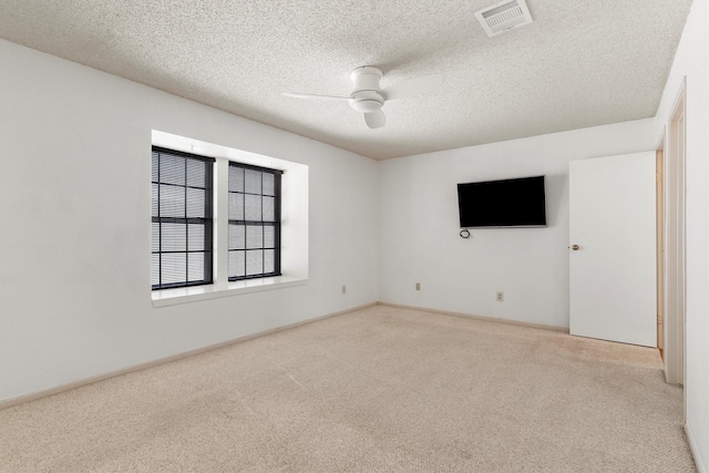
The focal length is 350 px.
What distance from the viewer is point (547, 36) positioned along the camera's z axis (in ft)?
7.63

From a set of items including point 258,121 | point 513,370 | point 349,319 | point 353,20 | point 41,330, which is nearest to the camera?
point 353,20

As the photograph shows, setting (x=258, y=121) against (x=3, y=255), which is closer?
(x=3, y=255)

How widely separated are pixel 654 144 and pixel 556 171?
0.97m

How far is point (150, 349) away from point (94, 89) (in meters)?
2.27

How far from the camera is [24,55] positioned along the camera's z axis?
8.22 ft

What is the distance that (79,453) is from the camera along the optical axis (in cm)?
191

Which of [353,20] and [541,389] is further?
[541,389]

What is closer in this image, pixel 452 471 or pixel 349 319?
pixel 452 471

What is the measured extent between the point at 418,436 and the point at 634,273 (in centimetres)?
332

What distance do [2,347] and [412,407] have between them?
2845mm

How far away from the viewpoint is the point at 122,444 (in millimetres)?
1982

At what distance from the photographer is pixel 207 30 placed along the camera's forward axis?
2297mm

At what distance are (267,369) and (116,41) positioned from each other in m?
2.77

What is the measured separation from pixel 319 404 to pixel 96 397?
5.42ft

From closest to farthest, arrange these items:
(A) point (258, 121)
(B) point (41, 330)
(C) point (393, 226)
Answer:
(B) point (41, 330)
(A) point (258, 121)
(C) point (393, 226)

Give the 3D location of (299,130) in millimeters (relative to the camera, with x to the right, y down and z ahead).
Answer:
(-699, -1355, 4441)

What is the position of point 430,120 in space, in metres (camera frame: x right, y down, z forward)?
(0.87, -1.34, 4.01)

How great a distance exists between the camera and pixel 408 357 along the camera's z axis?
134 inches

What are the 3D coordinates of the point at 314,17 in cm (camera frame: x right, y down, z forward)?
(-25, -135, 214)

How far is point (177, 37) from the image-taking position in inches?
93.4

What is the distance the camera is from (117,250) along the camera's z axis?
2.96 metres

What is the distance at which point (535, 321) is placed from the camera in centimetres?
461
